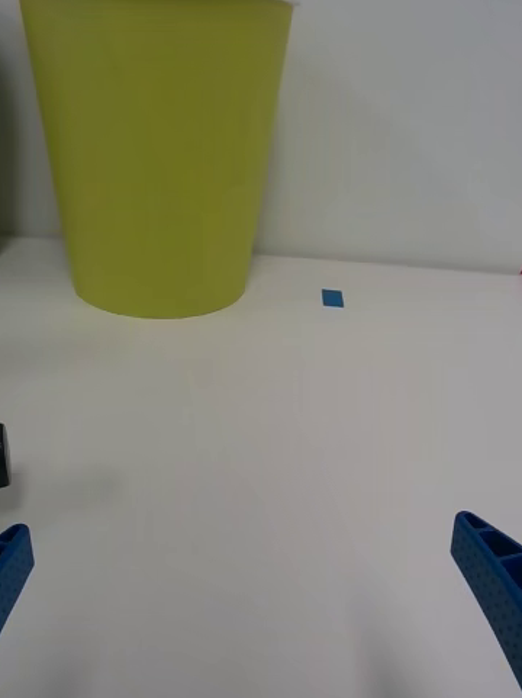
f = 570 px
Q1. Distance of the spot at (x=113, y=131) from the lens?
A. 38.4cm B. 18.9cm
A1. A

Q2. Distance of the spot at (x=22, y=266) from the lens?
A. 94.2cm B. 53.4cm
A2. B

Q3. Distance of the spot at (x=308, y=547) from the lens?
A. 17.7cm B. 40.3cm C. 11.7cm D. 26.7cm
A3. D

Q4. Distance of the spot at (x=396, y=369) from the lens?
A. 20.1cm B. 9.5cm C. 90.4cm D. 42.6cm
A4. D

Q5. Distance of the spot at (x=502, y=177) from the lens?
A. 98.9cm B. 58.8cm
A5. B

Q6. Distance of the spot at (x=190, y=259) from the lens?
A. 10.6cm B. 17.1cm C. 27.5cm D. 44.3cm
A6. D

